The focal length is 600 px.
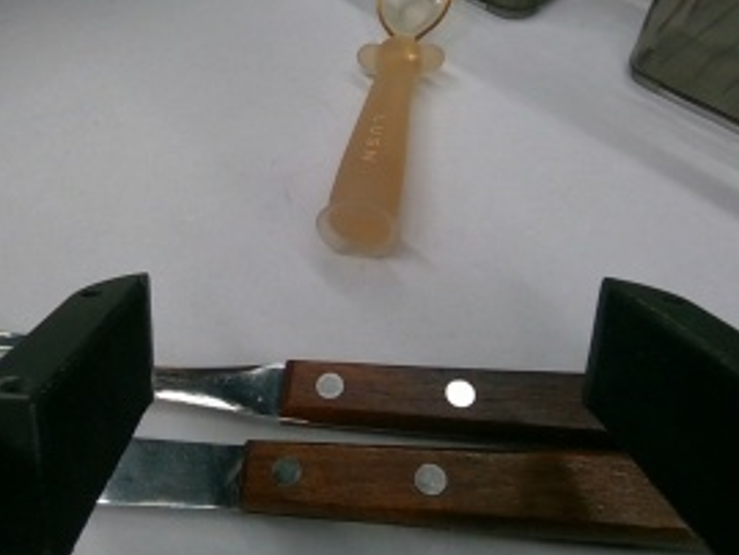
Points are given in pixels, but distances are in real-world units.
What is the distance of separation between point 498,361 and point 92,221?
11.4cm

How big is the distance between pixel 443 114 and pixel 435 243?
5.1cm

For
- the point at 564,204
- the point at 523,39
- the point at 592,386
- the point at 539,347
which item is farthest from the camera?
the point at 523,39

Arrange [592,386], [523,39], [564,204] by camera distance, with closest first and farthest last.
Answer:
[592,386], [564,204], [523,39]

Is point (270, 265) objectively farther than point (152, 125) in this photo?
No

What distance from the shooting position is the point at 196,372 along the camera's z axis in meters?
0.132

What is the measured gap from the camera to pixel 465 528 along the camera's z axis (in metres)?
0.118

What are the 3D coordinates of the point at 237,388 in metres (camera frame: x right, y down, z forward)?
(-0.029, 0.024, 0.129)

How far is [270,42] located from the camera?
0.679 feet

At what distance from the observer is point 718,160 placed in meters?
0.175

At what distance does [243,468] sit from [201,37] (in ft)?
0.526

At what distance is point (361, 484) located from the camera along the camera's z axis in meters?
0.113

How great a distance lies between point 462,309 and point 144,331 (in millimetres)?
82

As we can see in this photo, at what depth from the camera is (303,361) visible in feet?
0.421

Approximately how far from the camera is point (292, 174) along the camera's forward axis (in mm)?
171

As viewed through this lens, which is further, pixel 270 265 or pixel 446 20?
pixel 446 20

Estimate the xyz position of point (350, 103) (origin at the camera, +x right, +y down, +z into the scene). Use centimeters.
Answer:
(-0.6, -5.5, 18.8)

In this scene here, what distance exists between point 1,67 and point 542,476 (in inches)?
8.62

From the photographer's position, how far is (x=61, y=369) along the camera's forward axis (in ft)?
0.209

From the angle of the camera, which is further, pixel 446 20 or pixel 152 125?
pixel 446 20

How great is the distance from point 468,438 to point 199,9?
18.5 centimetres

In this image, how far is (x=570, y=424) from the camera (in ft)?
0.399

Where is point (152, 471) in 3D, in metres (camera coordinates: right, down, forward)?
(-0.044, 0.039, 0.117)
